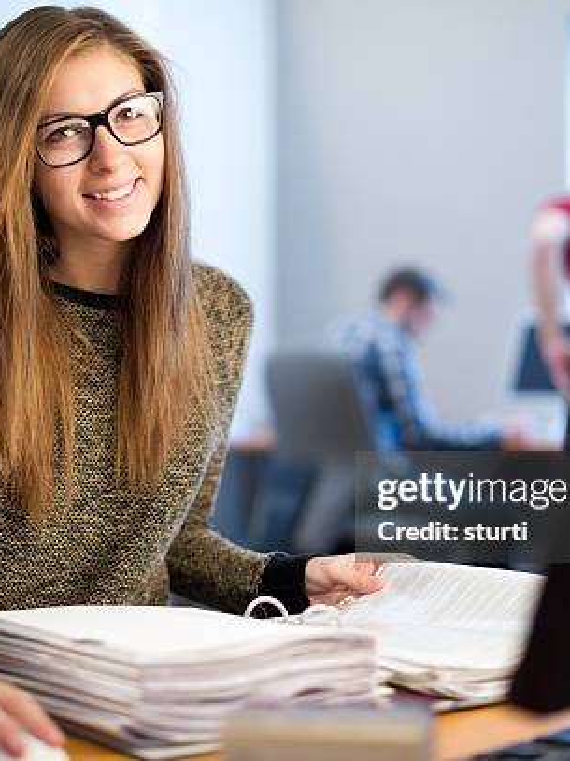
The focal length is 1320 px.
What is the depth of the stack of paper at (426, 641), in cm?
121.2
